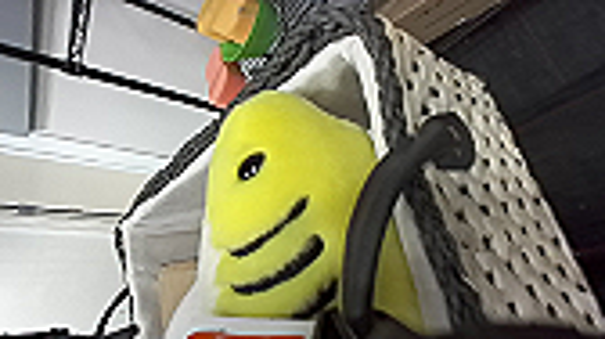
The range from the camera to the surface at (x=509, y=113) is 827 millimeters.
The picture puts the surface at (x=545, y=153) at a depth of 759 millimeters.
Relative to the camera, the surface at (x=549, y=81) sits at a depth of 775 millimeters.
The distance separating the surface at (x=509, y=113) and the surface at (x=523, y=138) is roughly 77 millimeters.
